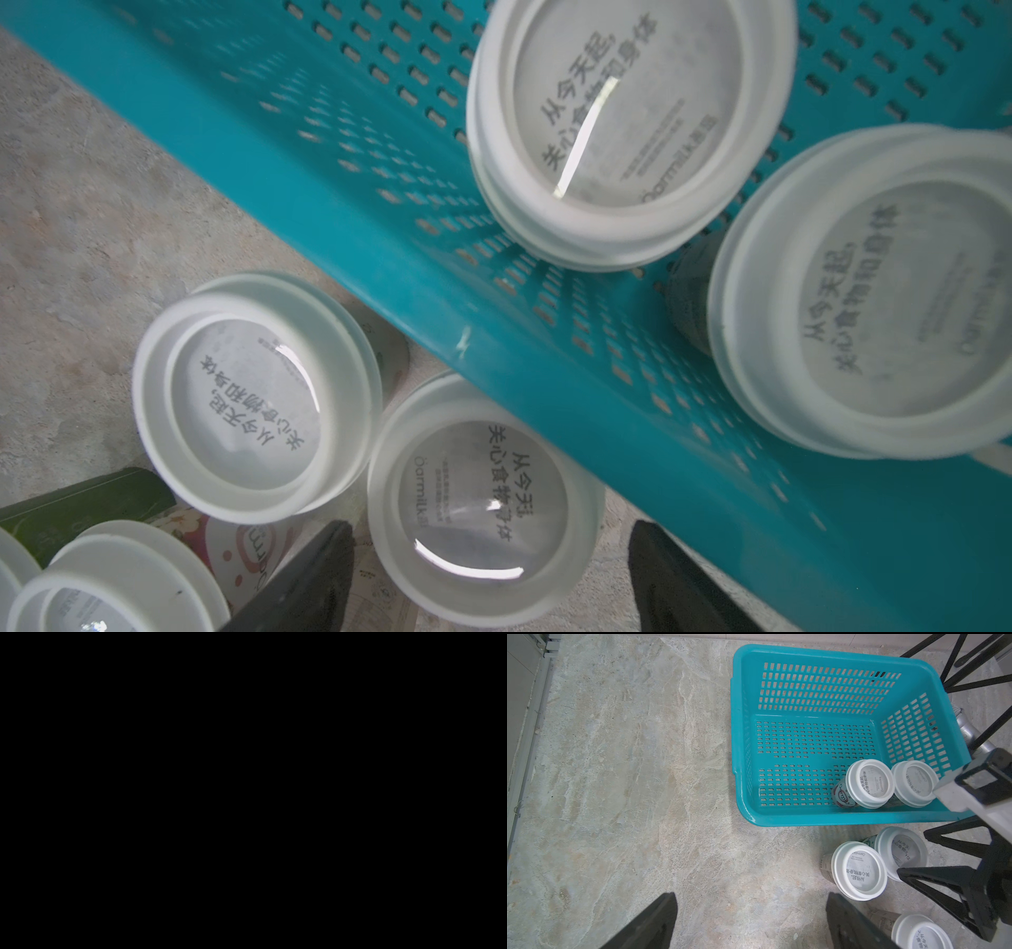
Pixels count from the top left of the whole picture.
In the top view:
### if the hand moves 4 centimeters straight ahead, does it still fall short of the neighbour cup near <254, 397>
no

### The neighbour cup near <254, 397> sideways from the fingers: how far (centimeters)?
left by 7.4 centimeters

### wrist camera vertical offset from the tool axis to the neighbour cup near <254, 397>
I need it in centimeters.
up by 2.2 centimeters

